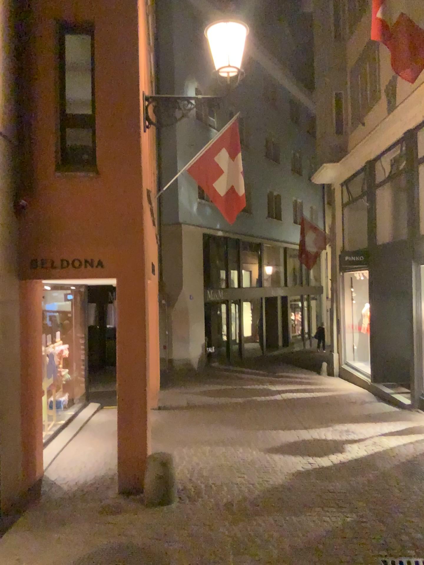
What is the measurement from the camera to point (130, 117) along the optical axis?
4762 mm

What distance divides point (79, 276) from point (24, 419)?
1447 millimetres

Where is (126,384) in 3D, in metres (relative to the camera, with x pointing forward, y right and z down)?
(4.63, -0.84, 1.06)

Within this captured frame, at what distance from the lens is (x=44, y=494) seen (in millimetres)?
4379

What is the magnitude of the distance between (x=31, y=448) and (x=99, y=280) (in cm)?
171

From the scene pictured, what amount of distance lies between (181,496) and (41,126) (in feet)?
12.5

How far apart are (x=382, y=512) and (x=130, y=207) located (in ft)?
11.9

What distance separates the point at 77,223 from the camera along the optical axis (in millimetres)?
4684

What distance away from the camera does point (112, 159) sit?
15.5 feet

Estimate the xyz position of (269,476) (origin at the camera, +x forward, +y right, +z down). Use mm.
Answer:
(4895, 606, 2081)

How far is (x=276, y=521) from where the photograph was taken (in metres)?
3.91

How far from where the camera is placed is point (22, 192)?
460 cm

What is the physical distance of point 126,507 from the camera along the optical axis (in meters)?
4.14

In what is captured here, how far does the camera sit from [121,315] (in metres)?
4.64

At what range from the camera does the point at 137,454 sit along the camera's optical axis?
14.8ft

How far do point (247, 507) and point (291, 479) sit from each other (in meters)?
0.83

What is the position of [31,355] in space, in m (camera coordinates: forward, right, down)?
(4.57, -1.75, 0.77)
